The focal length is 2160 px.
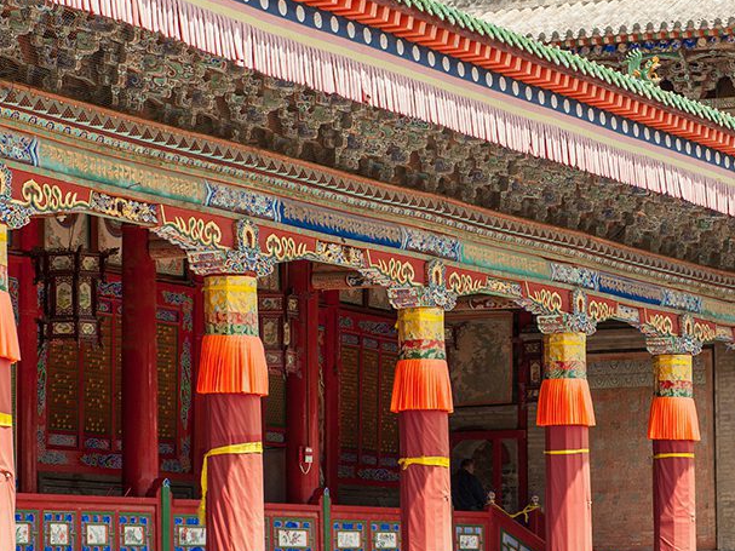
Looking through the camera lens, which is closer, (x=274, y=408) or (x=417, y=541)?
(x=417, y=541)

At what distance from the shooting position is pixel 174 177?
14.4 meters

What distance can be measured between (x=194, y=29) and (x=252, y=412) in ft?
10.0

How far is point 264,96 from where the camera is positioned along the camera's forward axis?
14743 mm

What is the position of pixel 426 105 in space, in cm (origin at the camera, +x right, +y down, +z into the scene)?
(42, -119, 1519)

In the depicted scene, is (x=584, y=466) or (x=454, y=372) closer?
(x=584, y=466)

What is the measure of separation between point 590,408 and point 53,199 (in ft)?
22.3

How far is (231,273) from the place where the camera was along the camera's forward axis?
1487 cm

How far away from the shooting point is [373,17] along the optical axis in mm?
14448

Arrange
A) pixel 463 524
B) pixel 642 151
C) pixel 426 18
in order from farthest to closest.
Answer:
pixel 463 524
pixel 642 151
pixel 426 18

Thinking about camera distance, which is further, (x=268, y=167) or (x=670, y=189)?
(x=670, y=189)

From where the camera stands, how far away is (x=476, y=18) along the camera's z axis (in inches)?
610

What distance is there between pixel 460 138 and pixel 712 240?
5193 mm

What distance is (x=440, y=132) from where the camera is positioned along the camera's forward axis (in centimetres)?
1639

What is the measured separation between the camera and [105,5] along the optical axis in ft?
39.7

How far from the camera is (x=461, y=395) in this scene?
2397 centimetres

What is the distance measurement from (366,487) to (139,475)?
18.0ft

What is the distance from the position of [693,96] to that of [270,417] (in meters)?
6.14

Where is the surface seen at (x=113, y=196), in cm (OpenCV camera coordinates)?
(-162, -50, 1391)

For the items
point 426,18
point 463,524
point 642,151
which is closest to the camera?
point 426,18

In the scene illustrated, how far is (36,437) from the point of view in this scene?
716 inches

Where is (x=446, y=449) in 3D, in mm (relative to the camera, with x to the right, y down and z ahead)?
(626, 1388, 17136)

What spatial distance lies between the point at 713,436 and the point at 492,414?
266cm
